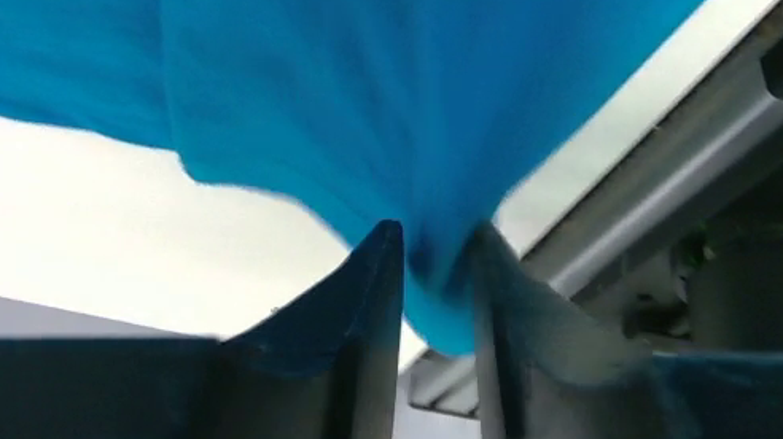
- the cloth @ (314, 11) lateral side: Left
